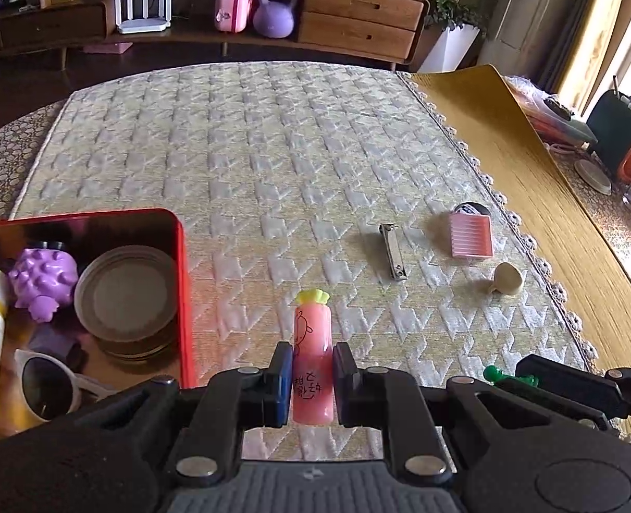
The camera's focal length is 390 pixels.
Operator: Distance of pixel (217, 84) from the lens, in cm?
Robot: about 47.8 cm
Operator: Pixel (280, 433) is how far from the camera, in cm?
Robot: about 22.1 cm
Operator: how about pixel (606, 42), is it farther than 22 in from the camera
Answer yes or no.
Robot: yes
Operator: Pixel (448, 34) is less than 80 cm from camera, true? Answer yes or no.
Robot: no
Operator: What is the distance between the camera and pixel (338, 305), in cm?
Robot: about 29.1 cm
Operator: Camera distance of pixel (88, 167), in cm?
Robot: about 34.1 cm
